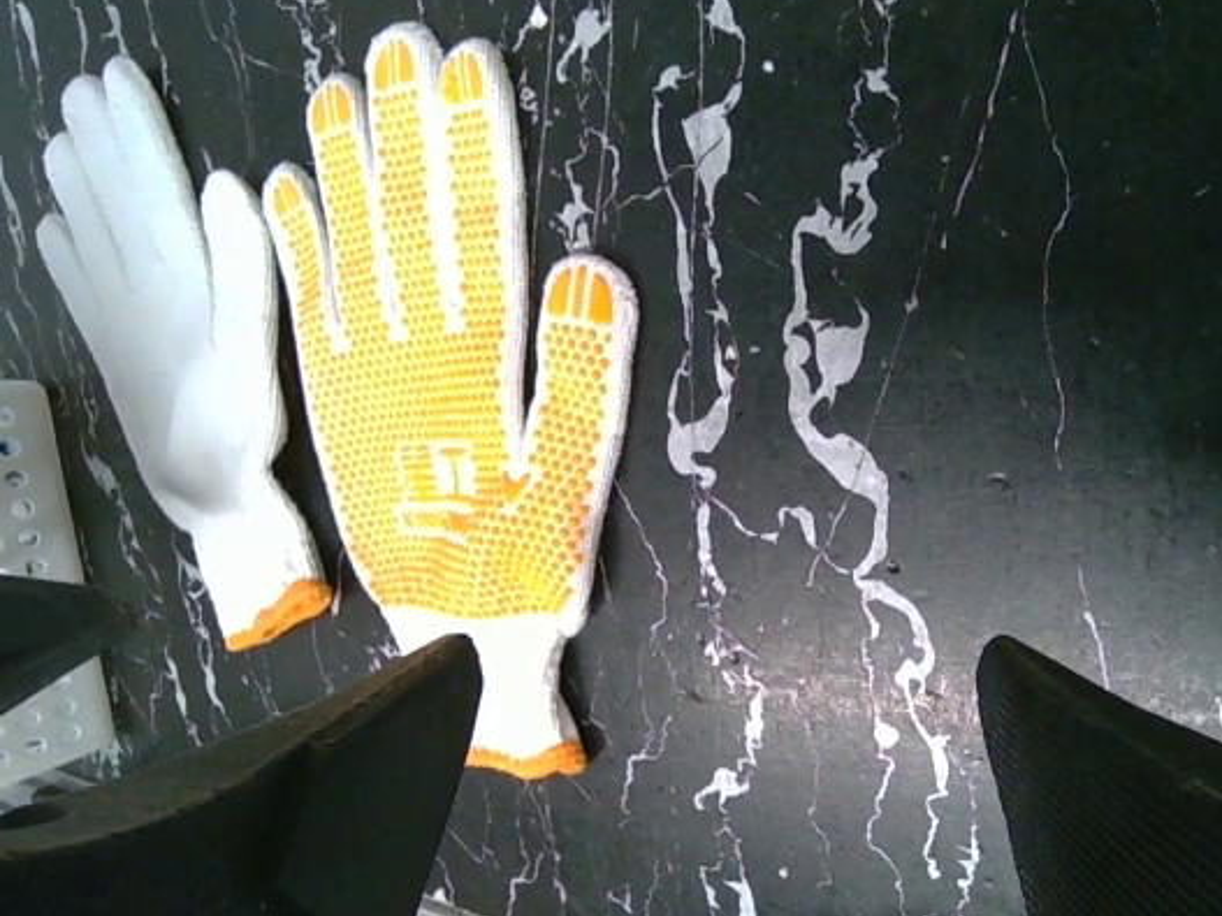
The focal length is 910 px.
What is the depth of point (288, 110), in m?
0.304
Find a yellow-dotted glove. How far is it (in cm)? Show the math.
Position in the image: (471, 502)
Edge pixels: (400, 24), (562, 772)
Size in the image = √((562 - 400)² + (772 - 24)²) = 765 px
Actual size ≈ 22.8 cm
Distance from the camera = focal length · actual size / size in the image = 910 · 22.8 / 765 = 27.1 cm
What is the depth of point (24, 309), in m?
0.436
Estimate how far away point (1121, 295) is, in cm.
18.4
